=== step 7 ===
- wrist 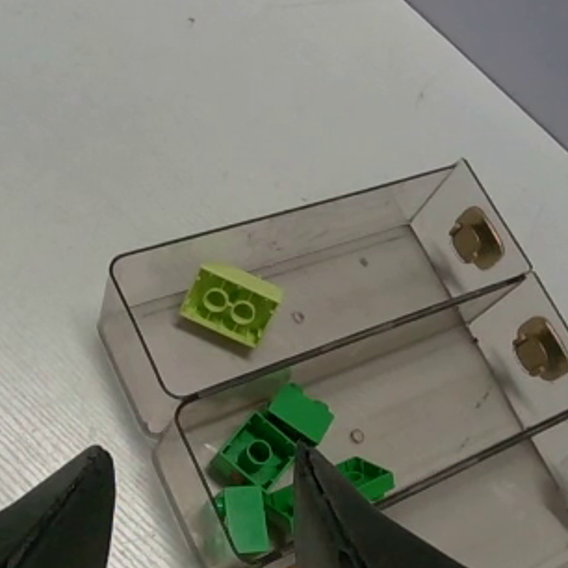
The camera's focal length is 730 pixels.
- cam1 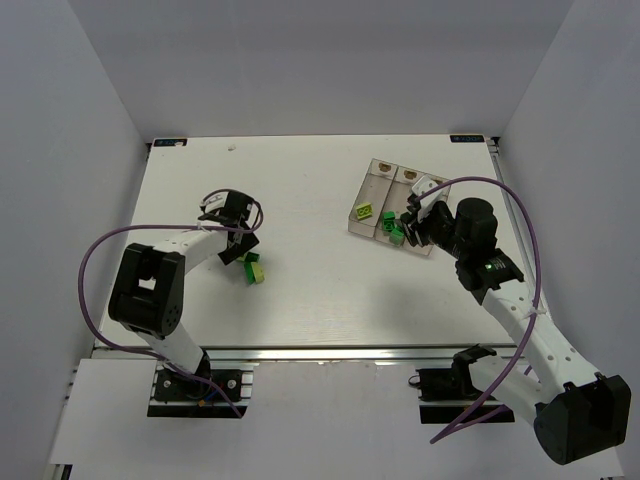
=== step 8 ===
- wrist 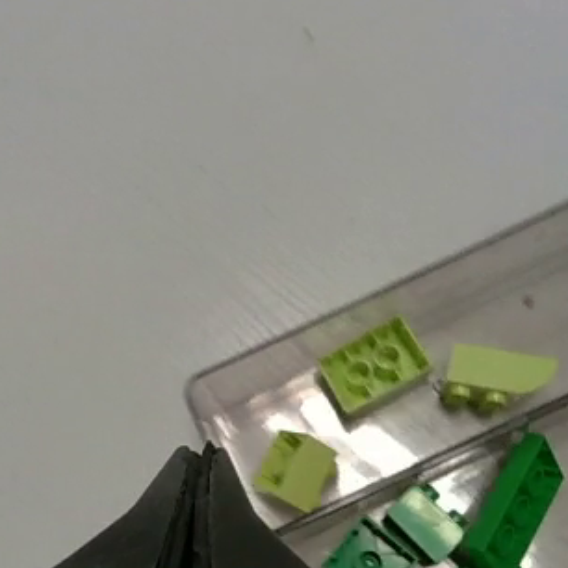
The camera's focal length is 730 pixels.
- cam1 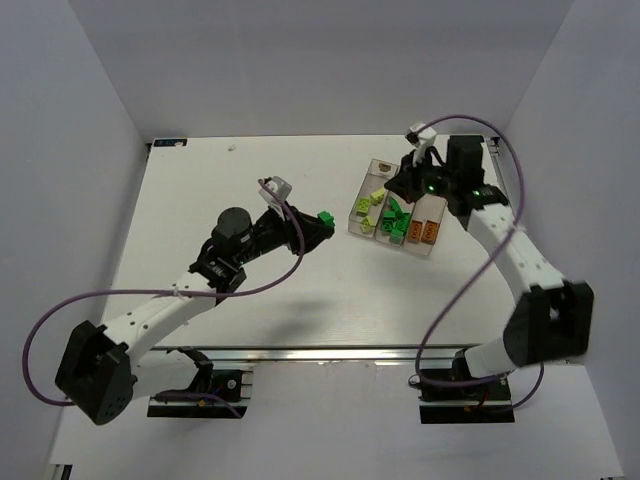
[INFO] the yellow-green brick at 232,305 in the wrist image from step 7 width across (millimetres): 47
